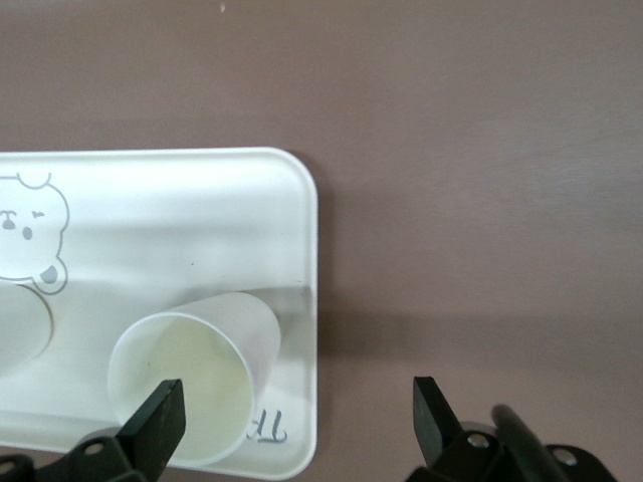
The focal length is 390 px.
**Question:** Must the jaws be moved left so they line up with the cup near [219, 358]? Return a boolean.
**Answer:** True

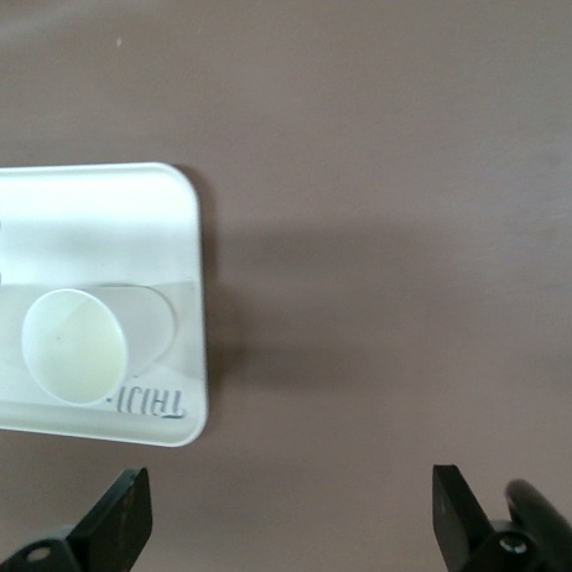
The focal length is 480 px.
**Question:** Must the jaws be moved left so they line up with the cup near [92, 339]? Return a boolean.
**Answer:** True

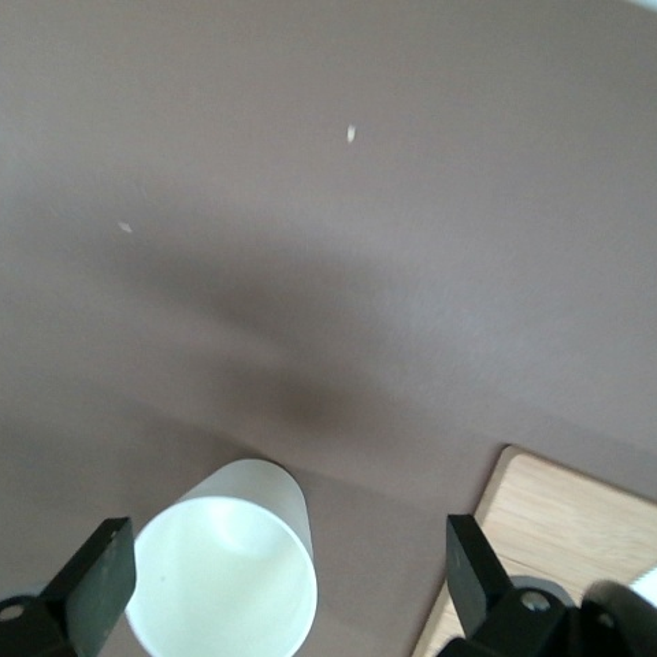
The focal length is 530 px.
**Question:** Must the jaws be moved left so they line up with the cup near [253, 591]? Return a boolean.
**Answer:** True

